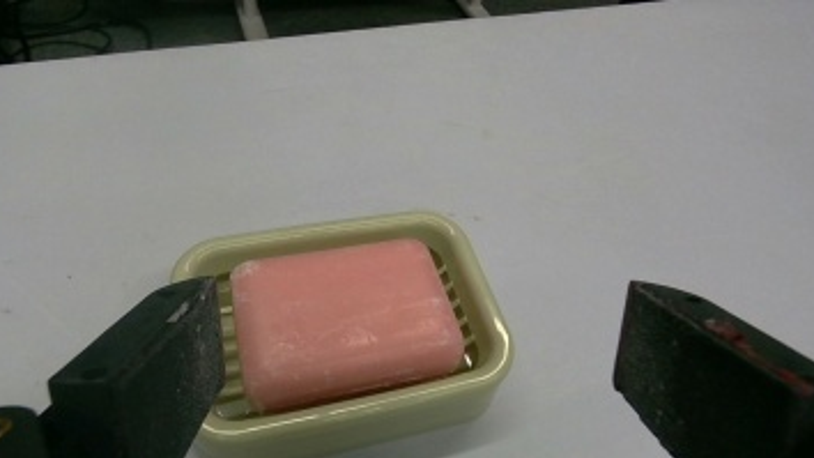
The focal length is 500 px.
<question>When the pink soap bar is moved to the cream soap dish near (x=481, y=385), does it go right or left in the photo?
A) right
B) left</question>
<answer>A)</answer>
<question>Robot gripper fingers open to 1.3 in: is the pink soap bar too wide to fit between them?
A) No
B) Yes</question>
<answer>B)</answer>
